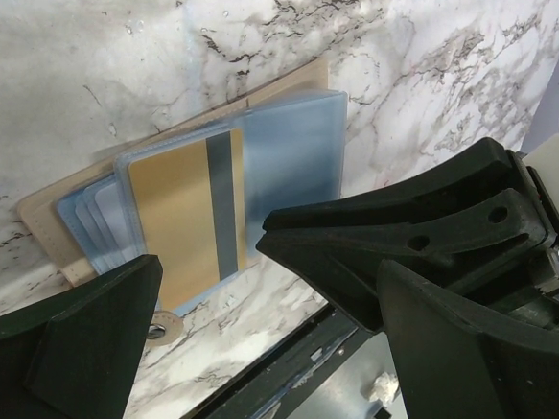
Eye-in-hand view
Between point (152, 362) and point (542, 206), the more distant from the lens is point (152, 362).
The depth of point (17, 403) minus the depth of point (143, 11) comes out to -62 mm.
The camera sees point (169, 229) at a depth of 169 mm.
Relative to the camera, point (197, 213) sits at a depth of 176 mm.
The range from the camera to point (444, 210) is 185 mm.
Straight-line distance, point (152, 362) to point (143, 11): 183 mm.
